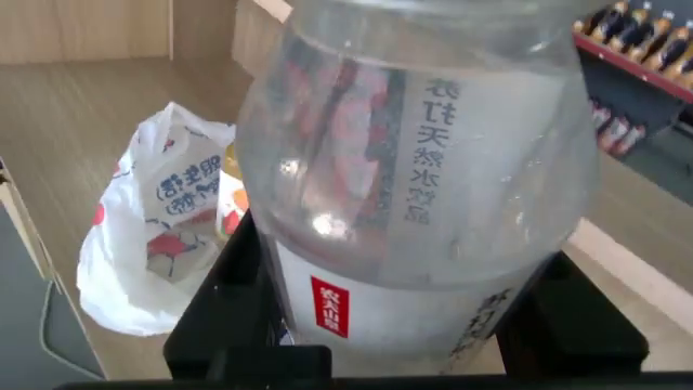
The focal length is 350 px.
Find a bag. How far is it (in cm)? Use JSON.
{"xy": [165, 239], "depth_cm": 45.8}
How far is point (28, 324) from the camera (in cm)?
84.9
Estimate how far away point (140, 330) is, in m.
0.364
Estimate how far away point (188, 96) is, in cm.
69.1
